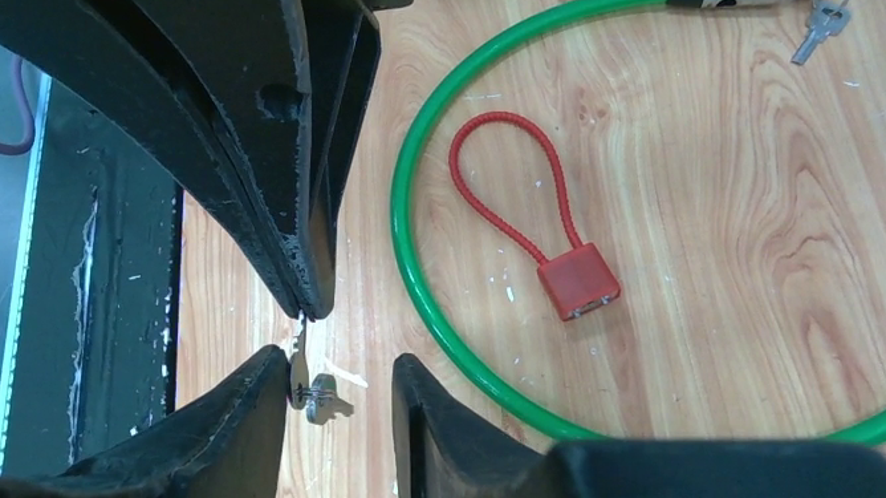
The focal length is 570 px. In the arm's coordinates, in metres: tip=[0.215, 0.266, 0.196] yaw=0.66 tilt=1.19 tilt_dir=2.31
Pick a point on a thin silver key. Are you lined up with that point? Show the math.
Thin silver key: pixel (828, 20)
Going straight down, the gripper lands at: (416, 422)
Gap right in the image ≈ 0.244 m
Gap up in the image ≈ 0.218 m
Image right, in the arm's axes = (cos(yaw), sin(yaw)) = (cos(0.66), sin(0.66)) = (0.790, 0.613)
Image up, in the arm's axes = (-sin(yaw), cos(yaw)) = (-0.613, 0.790)
Move = gap right * image right + gap up * image up = 0.244 * (0.790, 0.613) + 0.218 * (-0.613, 0.790) = (0.059, 0.322) m
Target = tip + move = (0.215, 0.266) + (0.059, 0.322) = (0.274, 0.588) m
Length of the move = sqrt(0.059^2 + 0.322^2) = 0.327 m
Lined up (within 0.02 m)? 0.327 >= 0.02, so no
